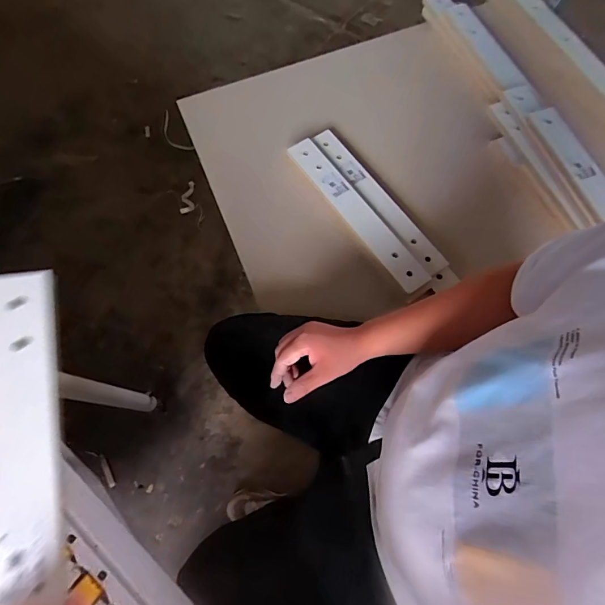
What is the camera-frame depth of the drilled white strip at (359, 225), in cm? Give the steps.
Opposite edges: (295, 144), (420, 287)
Physical size parallel to the image plane ≈ 38.6 cm
Apparent size = sqrt((420 - 295)^2 + (287 - 144)^2) = 190 px
Focal length ≈ 400 px
Distance = focal length * physical size / apparent size = 400 * 38.6 / 190 = 81.3 cm
